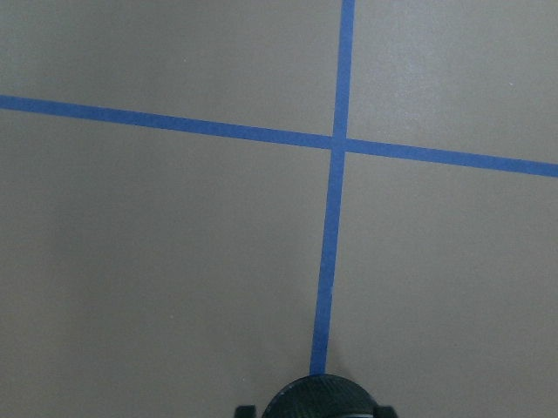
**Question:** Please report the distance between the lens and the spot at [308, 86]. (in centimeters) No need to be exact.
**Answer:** About 30 centimeters

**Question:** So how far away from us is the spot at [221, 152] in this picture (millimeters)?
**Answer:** About 283 millimeters

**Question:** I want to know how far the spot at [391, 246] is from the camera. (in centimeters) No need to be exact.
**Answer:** About 27 centimeters

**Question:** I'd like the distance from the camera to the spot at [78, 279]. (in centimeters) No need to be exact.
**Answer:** About 26 centimeters

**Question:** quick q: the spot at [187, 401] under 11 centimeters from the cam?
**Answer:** Nope

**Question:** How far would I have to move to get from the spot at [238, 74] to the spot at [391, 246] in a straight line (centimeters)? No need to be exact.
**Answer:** About 16 centimeters

